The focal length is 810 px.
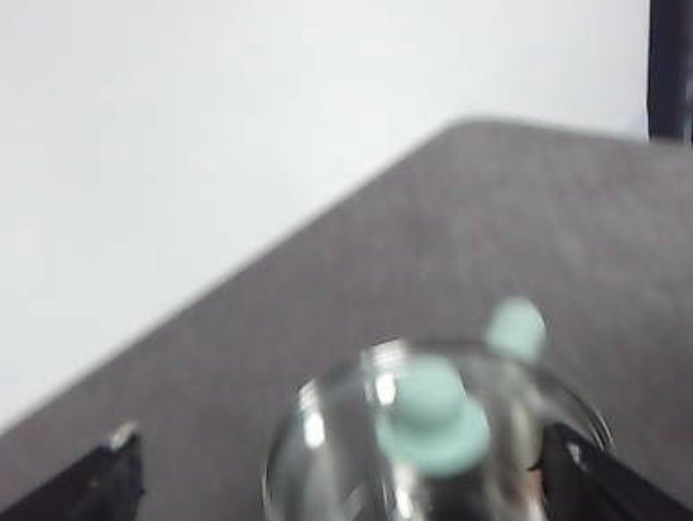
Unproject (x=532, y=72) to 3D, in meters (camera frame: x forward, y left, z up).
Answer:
(1.217, -0.278, 0.281)

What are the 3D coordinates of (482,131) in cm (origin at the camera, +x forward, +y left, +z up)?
(103.7, -17.3, 16.5)

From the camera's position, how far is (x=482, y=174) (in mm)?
936

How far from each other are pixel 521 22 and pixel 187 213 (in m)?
0.635

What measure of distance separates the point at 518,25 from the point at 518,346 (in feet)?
2.628

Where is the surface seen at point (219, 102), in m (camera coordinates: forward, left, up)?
(0.764, 0.120, 0.149)

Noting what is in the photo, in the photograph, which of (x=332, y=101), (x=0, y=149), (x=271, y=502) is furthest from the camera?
(x=332, y=101)

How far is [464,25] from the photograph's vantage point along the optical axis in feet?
3.451

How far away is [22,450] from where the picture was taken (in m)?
0.646

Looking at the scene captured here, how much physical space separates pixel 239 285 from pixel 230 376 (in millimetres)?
141

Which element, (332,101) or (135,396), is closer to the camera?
(135,396)

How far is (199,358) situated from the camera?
0.702 m

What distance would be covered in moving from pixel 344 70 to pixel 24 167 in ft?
1.258

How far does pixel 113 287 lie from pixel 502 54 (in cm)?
67.5

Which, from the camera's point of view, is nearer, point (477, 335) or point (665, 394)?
point (665, 394)

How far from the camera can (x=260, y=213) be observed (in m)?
0.841

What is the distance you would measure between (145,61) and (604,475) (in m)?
0.654

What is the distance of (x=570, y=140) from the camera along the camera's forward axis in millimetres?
979

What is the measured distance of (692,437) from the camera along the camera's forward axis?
0.554 metres

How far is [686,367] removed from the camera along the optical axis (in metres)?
0.613

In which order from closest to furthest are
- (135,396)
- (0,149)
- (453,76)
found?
(0,149) < (135,396) < (453,76)

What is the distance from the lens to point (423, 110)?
3.354 ft

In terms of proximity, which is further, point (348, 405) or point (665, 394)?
point (665, 394)
